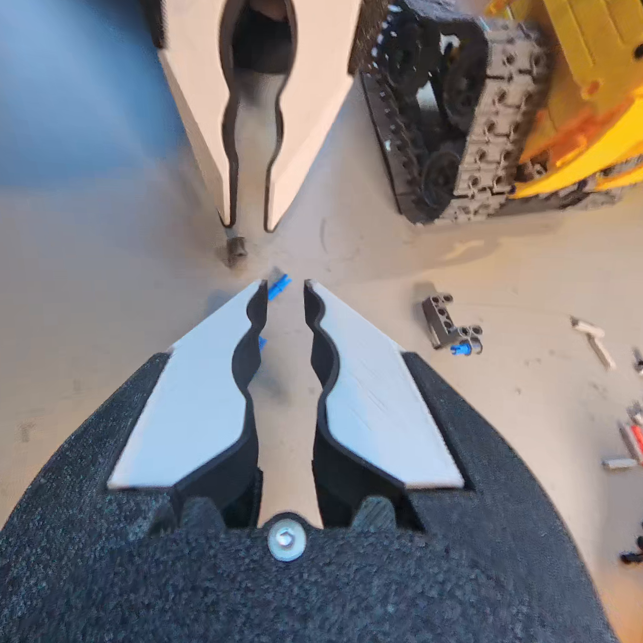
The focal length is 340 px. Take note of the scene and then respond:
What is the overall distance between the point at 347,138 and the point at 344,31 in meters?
0.098

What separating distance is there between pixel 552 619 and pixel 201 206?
178 mm

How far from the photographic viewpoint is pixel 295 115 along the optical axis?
12.4cm

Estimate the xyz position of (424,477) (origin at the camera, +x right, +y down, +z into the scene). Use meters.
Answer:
(0.019, 0.029, 0.067)

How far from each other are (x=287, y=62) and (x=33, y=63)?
12.8 centimetres

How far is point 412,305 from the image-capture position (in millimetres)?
203

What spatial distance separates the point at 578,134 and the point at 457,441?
0.583ft

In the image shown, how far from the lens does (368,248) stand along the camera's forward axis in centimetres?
20.0

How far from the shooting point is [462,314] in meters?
0.215

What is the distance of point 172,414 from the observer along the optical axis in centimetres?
7.4

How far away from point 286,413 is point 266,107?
17.0 cm

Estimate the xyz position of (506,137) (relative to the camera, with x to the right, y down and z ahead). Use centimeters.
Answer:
(8.6, -8.7, 17.0)

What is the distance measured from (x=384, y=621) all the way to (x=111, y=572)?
3.7cm

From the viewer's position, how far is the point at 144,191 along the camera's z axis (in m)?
0.158

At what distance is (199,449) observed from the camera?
6.7cm

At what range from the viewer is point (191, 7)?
0.346ft

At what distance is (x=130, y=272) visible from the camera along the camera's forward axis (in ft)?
0.487

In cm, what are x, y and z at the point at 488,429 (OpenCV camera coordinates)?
(3.5, 2.3, 7.8)
